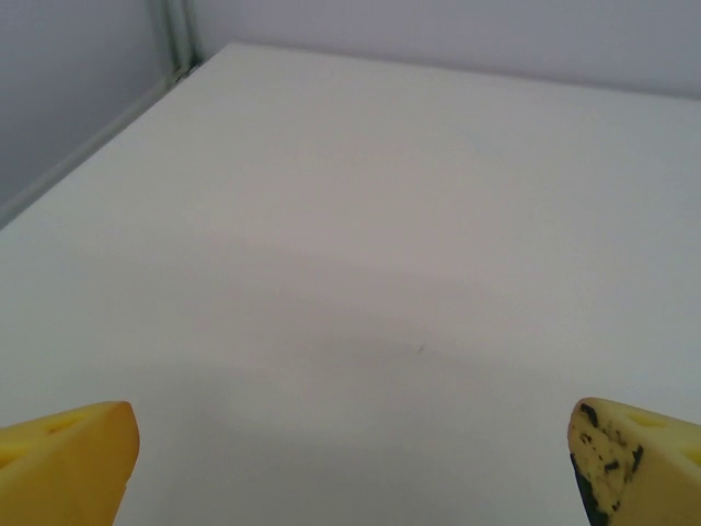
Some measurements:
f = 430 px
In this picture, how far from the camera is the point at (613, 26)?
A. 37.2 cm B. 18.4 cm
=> A
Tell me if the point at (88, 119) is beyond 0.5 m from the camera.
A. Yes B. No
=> B
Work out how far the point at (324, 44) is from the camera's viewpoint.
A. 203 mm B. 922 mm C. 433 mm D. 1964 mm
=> C
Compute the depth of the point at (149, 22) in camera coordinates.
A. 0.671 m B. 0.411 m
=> B
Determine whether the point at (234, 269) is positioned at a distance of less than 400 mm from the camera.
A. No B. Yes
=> B
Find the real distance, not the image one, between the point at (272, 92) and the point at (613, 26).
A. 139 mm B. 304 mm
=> B
